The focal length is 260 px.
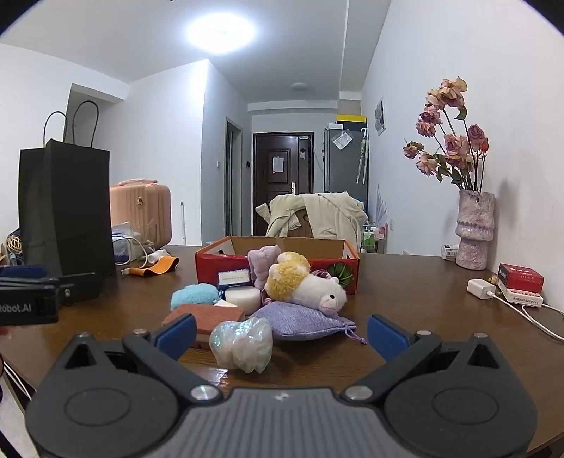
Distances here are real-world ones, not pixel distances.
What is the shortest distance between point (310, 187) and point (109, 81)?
13.220 feet

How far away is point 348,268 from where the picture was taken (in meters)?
0.49

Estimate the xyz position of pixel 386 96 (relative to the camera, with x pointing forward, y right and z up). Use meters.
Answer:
(1.915, 0.919, 1.423)

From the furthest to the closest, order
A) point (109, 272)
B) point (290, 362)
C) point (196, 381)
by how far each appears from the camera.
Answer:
point (109, 272)
point (290, 362)
point (196, 381)

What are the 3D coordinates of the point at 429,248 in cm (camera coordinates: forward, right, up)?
(123.2, 76.3, 3.0)

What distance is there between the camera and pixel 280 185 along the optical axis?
5034 millimetres

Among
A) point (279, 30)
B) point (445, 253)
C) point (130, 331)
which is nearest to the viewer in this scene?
point (130, 331)

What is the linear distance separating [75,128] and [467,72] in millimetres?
5009

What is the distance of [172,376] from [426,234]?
4.796 ft

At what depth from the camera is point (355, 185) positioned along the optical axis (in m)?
3.19

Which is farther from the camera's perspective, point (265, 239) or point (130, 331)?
point (265, 239)

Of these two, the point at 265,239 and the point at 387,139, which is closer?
the point at 265,239

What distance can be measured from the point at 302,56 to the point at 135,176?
2.72 m

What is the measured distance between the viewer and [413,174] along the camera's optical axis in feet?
4.79

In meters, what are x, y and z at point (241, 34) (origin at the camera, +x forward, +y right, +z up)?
(2.049, -0.462, 2.365)

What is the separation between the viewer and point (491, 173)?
2.072ft

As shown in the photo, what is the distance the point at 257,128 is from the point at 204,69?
7.325ft

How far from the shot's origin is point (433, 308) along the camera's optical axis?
16.80 inches

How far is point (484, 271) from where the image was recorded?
649 mm

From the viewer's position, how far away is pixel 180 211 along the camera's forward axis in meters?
3.06

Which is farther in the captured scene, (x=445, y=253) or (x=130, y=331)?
(x=445, y=253)

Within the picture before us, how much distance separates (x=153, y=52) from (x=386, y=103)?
271.6 cm

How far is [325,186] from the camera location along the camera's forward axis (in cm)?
328.9
